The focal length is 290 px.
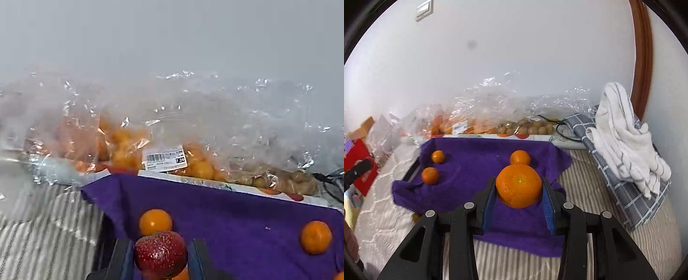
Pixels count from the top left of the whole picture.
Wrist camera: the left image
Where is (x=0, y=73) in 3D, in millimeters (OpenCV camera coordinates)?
(-282, -118, 416)

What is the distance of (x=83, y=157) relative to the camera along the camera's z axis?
337 millimetres

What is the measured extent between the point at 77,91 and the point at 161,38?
149 mm

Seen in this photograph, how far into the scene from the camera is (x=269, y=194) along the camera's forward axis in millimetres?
373

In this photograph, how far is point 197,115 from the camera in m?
0.42

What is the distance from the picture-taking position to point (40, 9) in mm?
383

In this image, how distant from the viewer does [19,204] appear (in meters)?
0.29

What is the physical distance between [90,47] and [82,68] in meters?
0.04

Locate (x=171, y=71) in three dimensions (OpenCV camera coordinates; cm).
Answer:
(-0.1, -10.6, 44.7)

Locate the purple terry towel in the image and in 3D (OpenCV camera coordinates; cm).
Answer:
(239, 237), at (8.2, 11.4, 32.6)

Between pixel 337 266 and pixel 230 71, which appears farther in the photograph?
pixel 230 71

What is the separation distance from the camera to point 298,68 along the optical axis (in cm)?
47.3

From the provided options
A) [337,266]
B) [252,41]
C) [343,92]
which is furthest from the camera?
[343,92]

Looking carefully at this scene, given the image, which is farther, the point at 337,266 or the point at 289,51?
the point at 289,51

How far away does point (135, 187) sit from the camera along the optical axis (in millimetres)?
325

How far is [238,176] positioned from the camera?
1.354 feet

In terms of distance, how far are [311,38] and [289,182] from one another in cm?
25.3

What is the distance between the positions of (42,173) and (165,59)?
0.811 feet
